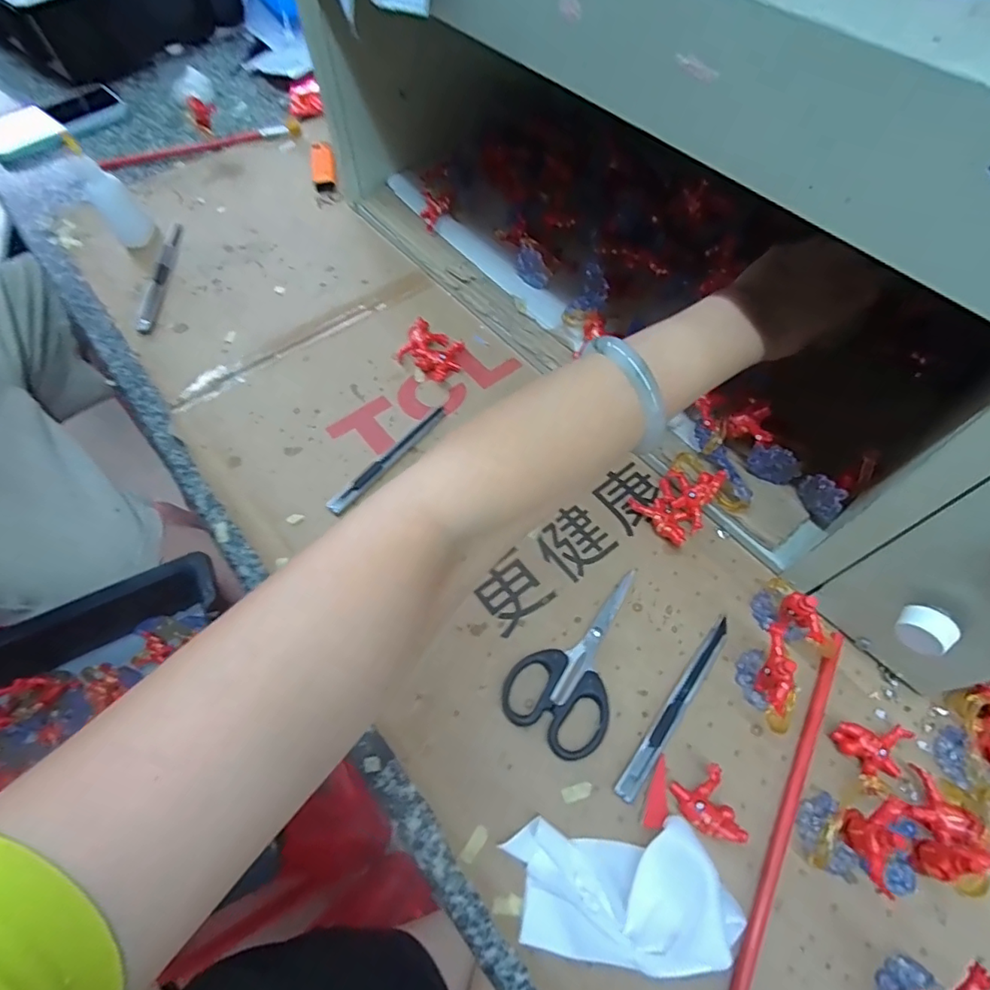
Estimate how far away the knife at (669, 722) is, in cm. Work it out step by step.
Edge pixels: (727, 623), (621, 799)
True size parallel to the image plane ~ 12.8 cm
Size in the image = sqrt((727 - 621)**2 + (799 - 623)**2) = 205 px
Focal length ~ 530 px
Distance = focal length * true size / size in the image = 530 * 12.8 / 205 = 33.1 cm
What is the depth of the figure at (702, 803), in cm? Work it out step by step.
Edge pixels: (709, 764), (744, 843)
True size parallel to the image plane ~ 4.9 cm
Size in the image = sqrt((744 - 709)**2 + (843 - 764)**2) = 86 px
Distance = focal length * true size / size in the image = 530 * 4.9 / 86 = 30.2 cm
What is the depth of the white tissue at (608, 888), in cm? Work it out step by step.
Edge pixels: (520, 923), (746, 921)
True size parallel to the image plane ~ 11.6 cm
Size in the image = sqrt((746 - 520)**2 + (923 - 921)**2) = 226 px
Distance = focal length * true size / size in the image = 530 * 11.6 / 226 = 27.2 cm
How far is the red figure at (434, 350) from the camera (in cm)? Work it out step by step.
Edge pixels: (407, 336), (460, 369)
True size parallel to the image plane ~ 5.6 cm
Size in the image = sqrt((460 - 407)**2 + (369 - 336)**2) = 62 px
Distance = focal length * true size / size in the image = 530 * 5.6 / 62 = 47.9 cm
